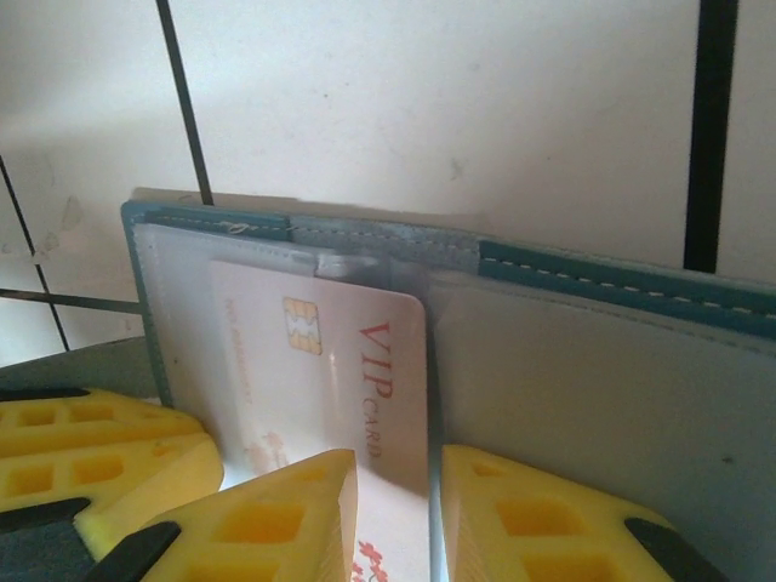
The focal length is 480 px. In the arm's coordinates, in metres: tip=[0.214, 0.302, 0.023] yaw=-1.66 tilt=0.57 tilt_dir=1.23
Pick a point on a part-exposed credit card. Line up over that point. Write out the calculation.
Part-exposed credit card: at (351, 365)
Spot straight below the gripper: (405, 465)
Offset right in the image ~ -0.012 m
Offset up in the image ~ 0.019 m
Image right, in the arm's axes = (cos(yaw), sin(yaw)) = (cos(-1.66), sin(-1.66)) = (-0.089, -0.996)
Image up, in the arm's axes = (-sin(yaw), cos(yaw)) = (0.996, -0.089)
Move = offset right * image right + offset up * image up = -0.012 * (-0.089, -0.996) + 0.019 * (0.996, -0.089) = (0.020, 0.010) m
New position = tip + move = (0.214, 0.302) + (0.020, 0.010) = (0.234, 0.312) m
Length of the move = sqrt(0.020**2 + 0.010**2) = 0.022 m
Lined up to begin with (within 0.02 m)? 0.022 >= 0.02, so no
